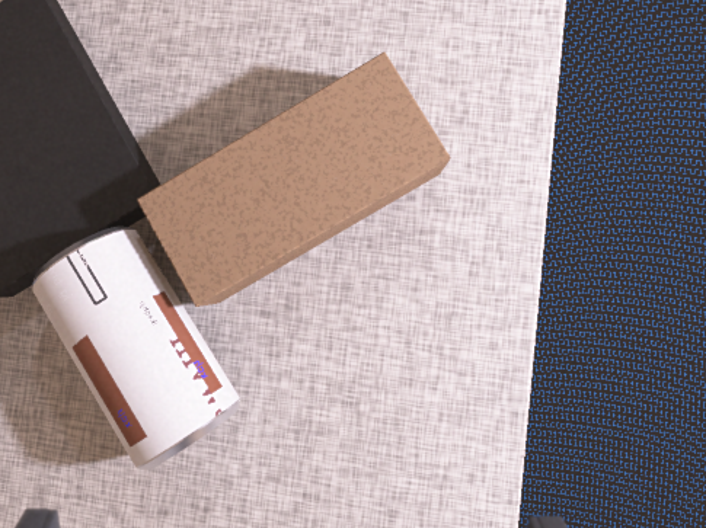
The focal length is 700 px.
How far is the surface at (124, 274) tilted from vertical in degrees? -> 47
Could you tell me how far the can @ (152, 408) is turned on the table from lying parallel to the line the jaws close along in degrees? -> 56
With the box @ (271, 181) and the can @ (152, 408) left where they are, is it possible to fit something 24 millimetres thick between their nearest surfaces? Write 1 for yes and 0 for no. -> 0
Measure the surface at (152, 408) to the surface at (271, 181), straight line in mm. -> 131
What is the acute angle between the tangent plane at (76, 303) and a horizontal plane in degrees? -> 9
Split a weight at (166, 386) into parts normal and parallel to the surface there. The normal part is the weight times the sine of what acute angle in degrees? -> 67
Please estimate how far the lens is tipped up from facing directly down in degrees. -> 2
